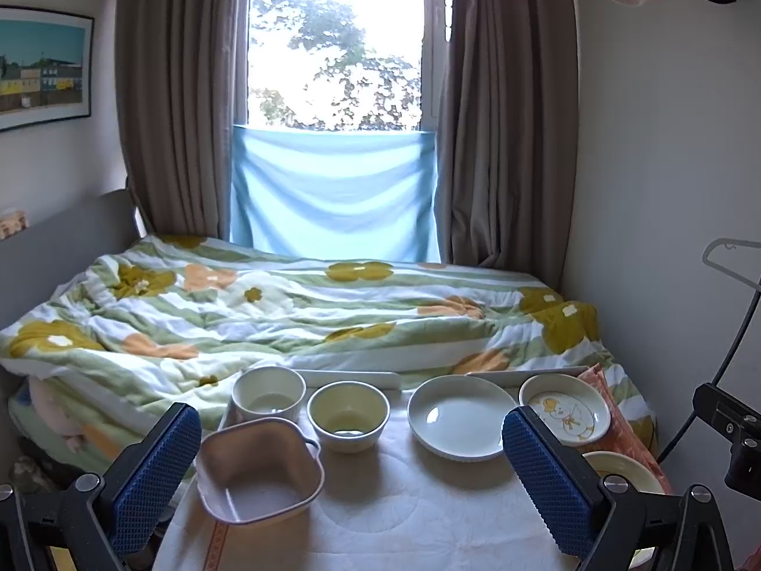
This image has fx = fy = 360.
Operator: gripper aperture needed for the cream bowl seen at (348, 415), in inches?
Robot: 4.4 in.
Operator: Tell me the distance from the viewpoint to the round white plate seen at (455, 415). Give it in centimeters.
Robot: 53.8 cm.
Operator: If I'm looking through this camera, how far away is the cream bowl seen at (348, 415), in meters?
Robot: 0.522 m.
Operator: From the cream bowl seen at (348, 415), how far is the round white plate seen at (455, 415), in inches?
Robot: 6.8 in.
